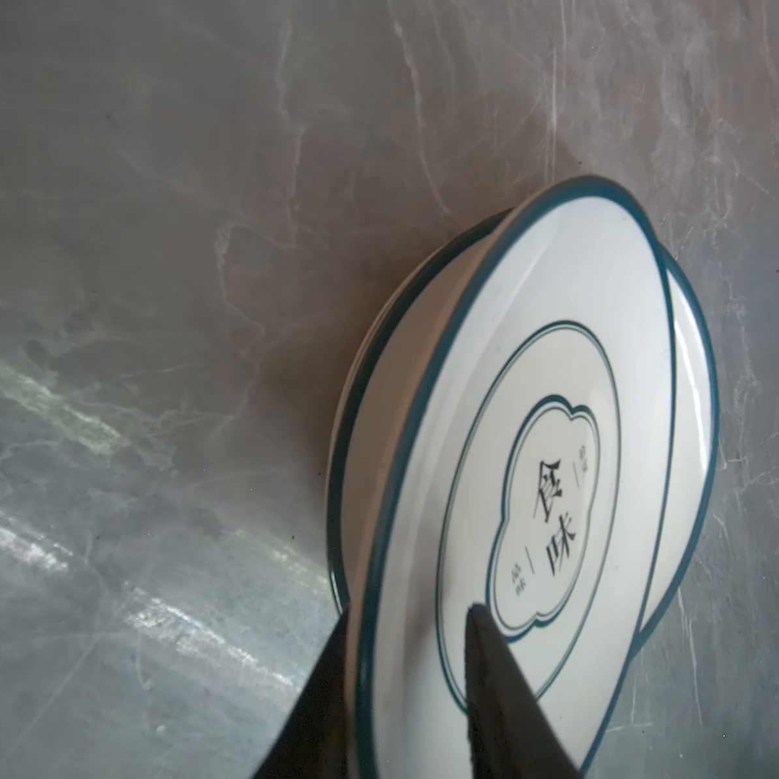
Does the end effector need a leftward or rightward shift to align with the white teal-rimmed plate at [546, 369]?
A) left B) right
B)
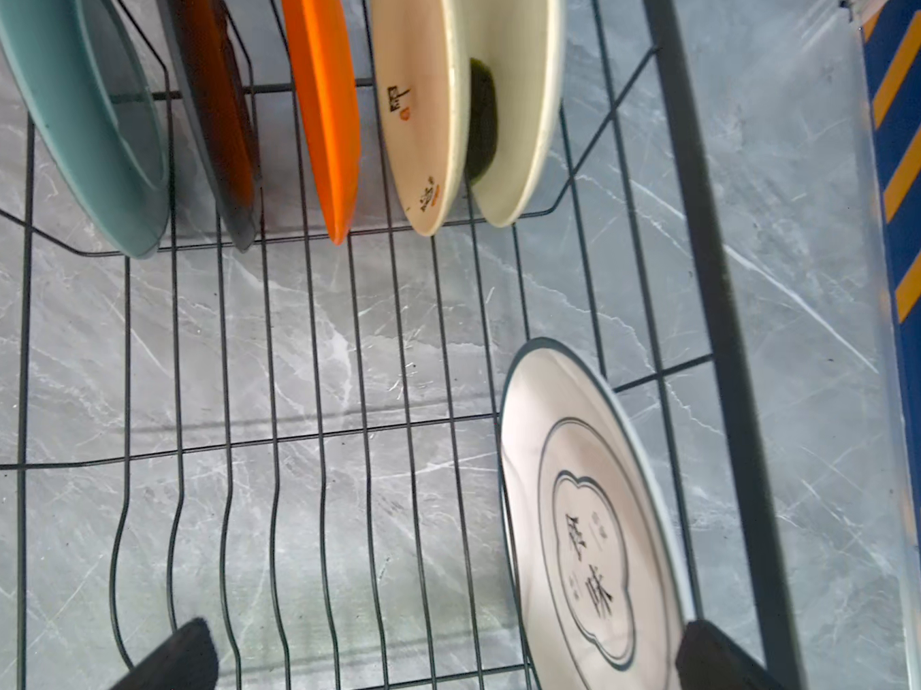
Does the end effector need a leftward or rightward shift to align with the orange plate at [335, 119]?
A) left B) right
A)
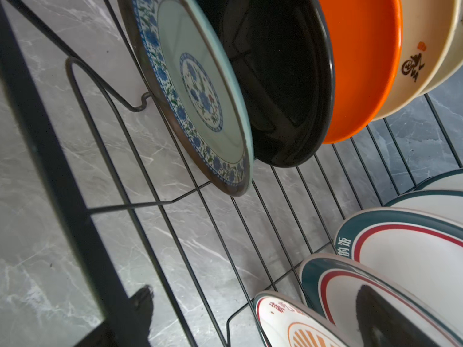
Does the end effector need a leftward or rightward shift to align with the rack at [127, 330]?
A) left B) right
A)
